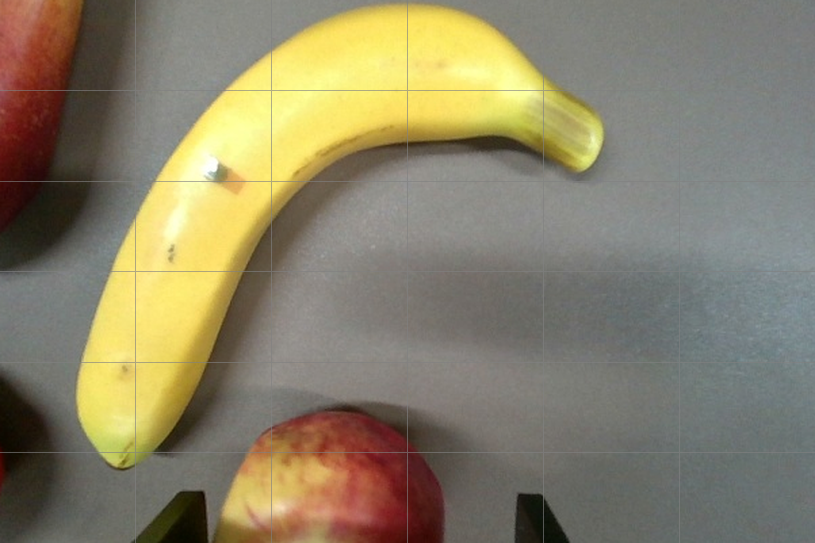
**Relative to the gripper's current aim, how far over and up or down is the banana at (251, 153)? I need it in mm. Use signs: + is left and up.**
(30, 111)

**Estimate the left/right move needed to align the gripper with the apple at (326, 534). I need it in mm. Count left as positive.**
7

